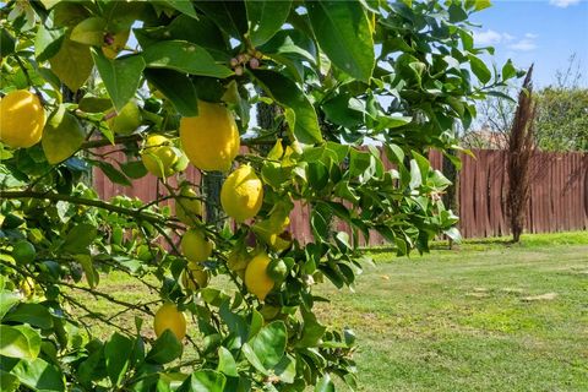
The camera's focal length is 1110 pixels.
Point column 308, row 44 has a depth from the camera of one hundred twenty-six centimetres.
The distance from the camera to the green leaf at column 184, row 59 comes out to one hundred thirteen centimetres.
In camera coordinates, the yellow lemon at column 211, row 137 has a depth of one hundred thirty-seven centimetres.
From the camera's viewpoint, the closer of point column 336, row 10 and point column 451, row 104 is point column 336, row 10.
Looking through the camera, point column 207, row 37 is about one hundred twenty-two centimetres away.
The distance of the green leaf at column 184, row 59 from the yellow lemon at column 211, row 137 is about twenty-five centimetres.
